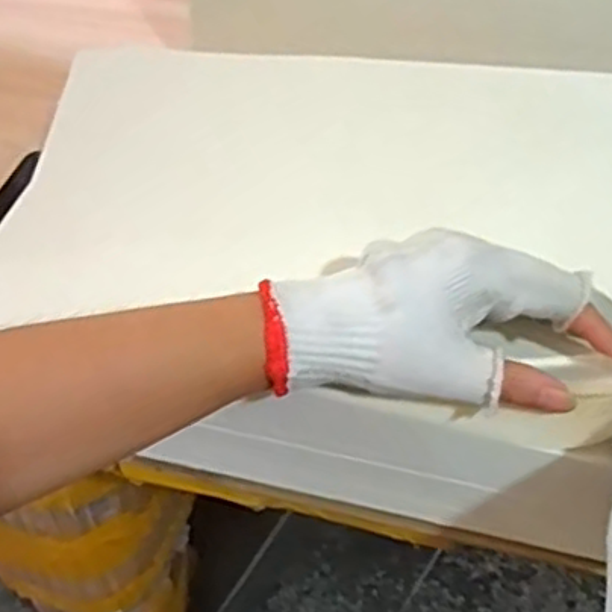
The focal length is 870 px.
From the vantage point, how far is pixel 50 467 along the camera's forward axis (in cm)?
36.8

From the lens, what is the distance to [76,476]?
38.0cm

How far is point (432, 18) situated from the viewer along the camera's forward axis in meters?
0.645

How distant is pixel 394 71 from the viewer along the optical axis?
0.563 meters

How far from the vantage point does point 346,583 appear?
4.133 feet

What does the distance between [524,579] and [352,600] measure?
0.846 feet

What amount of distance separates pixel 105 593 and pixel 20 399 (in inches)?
19.97

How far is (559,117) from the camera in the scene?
554 mm

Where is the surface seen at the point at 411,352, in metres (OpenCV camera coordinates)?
(0.045, 0.020, 0.373)

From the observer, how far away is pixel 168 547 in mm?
860

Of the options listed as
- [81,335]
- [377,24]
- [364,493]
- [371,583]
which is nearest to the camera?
[81,335]

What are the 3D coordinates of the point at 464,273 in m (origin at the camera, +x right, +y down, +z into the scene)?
(0.068, -0.014, 0.375)

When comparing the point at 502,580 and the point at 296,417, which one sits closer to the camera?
the point at 296,417

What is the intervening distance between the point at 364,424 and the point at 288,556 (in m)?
0.896

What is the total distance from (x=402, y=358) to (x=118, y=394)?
0.399 feet

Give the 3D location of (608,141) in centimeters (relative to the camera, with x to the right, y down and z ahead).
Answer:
(19.0, -10.3, 54.8)

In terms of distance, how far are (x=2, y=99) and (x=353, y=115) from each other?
326 mm

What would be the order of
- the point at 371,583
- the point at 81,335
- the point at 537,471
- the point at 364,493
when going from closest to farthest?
the point at 81,335
the point at 537,471
the point at 364,493
the point at 371,583

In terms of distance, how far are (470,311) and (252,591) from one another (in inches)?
38.13

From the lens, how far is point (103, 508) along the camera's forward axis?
2.306 ft

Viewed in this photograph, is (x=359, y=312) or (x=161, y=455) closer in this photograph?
(x=359, y=312)

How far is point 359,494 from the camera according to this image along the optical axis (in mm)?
478

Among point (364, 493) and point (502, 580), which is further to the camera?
point (502, 580)
